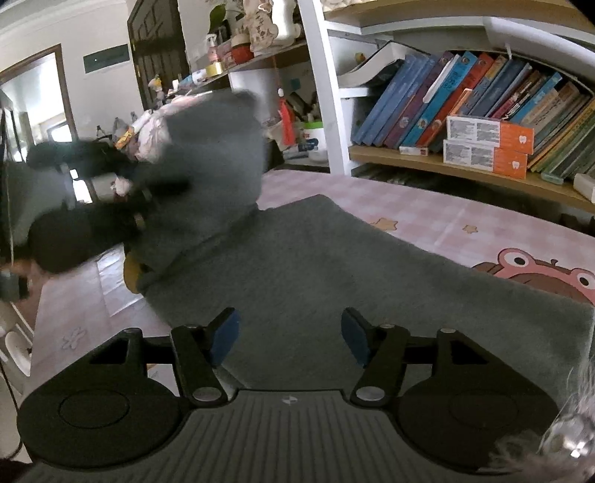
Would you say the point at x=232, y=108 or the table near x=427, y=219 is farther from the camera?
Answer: the table near x=427, y=219
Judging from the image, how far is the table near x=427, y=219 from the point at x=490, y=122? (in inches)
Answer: 7.5 inches
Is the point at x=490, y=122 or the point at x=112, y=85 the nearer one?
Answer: the point at x=490, y=122
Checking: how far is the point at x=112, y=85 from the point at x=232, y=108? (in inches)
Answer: 102.3 inches
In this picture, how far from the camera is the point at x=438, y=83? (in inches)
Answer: 14.4 inches
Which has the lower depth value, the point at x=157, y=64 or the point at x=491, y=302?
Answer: the point at x=491, y=302
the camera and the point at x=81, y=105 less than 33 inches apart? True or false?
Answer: false
